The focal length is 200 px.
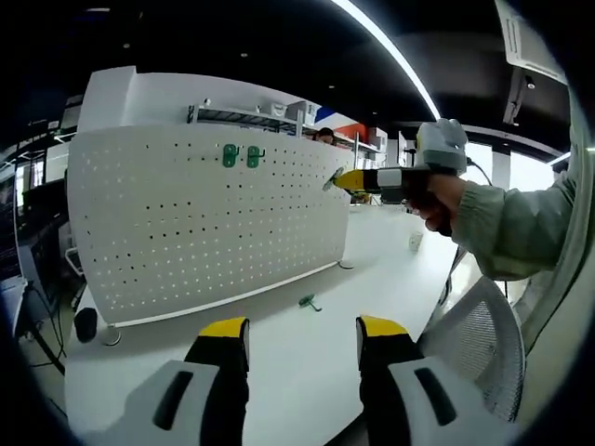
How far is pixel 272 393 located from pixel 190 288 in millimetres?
253

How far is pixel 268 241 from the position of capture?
442mm

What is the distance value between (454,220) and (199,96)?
3101 millimetres

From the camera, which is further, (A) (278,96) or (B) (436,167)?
(A) (278,96)

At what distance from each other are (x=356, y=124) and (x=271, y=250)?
518.2cm

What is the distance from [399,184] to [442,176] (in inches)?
2.32

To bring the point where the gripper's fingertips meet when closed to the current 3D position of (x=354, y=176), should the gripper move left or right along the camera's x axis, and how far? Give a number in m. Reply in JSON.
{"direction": "right", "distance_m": 0.072}

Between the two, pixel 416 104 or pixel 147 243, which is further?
pixel 416 104

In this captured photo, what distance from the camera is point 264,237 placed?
17.00 inches

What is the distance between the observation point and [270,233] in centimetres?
43.9

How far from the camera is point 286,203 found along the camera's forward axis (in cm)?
45.1

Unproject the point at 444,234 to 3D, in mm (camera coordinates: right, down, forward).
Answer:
(195, 10, 214)

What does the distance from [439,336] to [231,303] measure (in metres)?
0.445

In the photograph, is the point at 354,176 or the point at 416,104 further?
the point at 416,104

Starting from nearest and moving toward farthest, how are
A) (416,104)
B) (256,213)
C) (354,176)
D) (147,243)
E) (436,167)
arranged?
(436,167) → (354,176) → (147,243) → (256,213) → (416,104)

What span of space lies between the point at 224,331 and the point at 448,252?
3.484ft

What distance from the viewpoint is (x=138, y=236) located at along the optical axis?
25.2 centimetres

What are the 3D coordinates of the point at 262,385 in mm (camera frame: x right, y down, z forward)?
(-57, 234, 217)

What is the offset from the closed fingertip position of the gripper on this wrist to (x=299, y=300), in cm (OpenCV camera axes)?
(0.0, 12.4, 32.0)

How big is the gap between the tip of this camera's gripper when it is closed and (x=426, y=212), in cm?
20.2

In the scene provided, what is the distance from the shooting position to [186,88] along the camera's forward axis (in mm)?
1890

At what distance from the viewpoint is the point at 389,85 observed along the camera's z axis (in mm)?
2544

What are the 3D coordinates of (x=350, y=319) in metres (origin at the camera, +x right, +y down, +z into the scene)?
(0.108, 0.199, 0.384)

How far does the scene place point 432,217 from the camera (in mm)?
216

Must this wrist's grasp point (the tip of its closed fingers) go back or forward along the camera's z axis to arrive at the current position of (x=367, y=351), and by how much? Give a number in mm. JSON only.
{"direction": "back", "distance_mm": 53}

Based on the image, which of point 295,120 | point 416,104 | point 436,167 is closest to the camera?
point 436,167

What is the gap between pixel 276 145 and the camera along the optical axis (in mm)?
389
